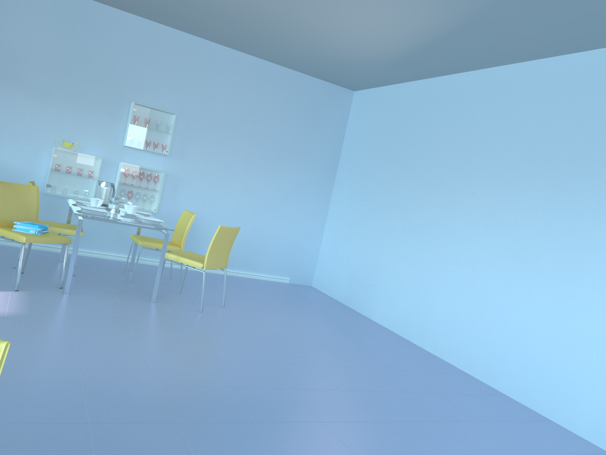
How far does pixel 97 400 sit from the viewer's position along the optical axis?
7.34ft

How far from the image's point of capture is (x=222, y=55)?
575 centimetres

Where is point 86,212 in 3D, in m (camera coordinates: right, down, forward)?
(-1.62, -0.11, 3.94)

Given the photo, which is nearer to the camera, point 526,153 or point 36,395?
point 36,395

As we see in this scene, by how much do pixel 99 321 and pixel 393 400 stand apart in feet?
6.18

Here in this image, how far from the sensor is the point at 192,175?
19.0 ft

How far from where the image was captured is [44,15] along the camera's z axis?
195 inches

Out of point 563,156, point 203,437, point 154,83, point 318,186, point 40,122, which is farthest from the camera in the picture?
point 318,186

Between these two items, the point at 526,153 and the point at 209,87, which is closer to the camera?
the point at 526,153

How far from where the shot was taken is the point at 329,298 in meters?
6.00

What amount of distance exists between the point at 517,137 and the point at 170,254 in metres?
2.89

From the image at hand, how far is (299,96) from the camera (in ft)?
20.4

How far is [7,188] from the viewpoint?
385 centimetres

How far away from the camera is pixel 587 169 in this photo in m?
3.47

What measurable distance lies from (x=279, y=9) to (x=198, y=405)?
3.19 metres

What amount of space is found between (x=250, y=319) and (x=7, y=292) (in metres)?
1.74

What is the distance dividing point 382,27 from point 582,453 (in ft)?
10.6

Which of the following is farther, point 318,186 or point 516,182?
point 318,186

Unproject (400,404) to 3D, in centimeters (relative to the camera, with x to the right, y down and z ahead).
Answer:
(56, 101, 301)

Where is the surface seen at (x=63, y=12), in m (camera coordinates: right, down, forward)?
(-2.29, -2.06, 5.02)

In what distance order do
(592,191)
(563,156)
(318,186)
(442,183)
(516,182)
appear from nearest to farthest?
(592,191)
(563,156)
(516,182)
(442,183)
(318,186)

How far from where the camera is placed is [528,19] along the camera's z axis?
347 centimetres

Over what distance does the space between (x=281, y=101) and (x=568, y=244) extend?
3.71 metres
